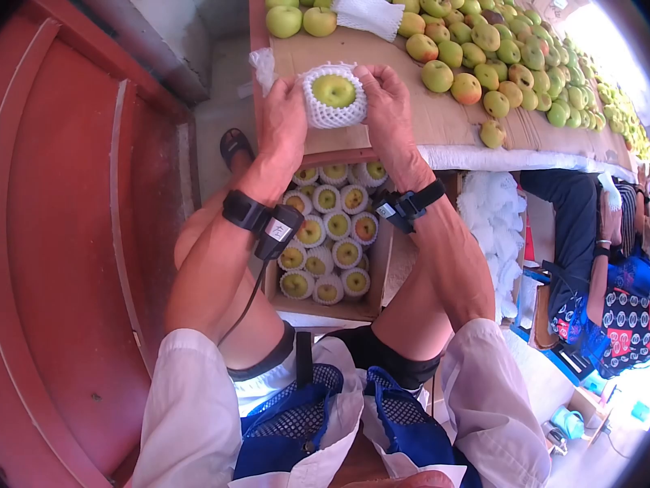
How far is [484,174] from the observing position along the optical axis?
1.667ft

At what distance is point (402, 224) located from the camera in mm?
353

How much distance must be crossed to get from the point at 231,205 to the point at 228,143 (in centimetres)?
57.8

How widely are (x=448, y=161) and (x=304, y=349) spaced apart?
1.439 ft

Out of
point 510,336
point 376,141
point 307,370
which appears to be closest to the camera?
point 376,141

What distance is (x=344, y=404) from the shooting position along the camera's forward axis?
25.0 centimetres

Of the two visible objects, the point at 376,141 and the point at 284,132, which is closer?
the point at 284,132

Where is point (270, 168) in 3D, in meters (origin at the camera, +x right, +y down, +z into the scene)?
(-0.060, -0.085, 0.267)

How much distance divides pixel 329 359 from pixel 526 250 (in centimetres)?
82.7

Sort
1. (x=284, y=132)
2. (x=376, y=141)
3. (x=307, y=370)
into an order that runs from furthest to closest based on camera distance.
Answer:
(x=307, y=370) > (x=376, y=141) > (x=284, y=132)

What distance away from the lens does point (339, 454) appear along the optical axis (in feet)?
0.485

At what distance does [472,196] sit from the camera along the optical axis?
536 mm

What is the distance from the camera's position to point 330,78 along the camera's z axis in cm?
26.7

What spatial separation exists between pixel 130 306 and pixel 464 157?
2.227 ft

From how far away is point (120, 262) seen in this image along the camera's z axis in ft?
1.205

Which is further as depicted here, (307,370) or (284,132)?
(307,370)

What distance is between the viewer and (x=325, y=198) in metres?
0.621

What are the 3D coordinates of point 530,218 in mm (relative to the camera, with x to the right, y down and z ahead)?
(751, -101, 674)

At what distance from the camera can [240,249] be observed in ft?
0.942

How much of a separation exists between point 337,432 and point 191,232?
330mm

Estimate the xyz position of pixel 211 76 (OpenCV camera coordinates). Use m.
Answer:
(-0.432, -0.665, 0.743)

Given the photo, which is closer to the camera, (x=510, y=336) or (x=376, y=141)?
(x=376, y=141)

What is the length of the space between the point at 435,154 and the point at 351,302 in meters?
0.458
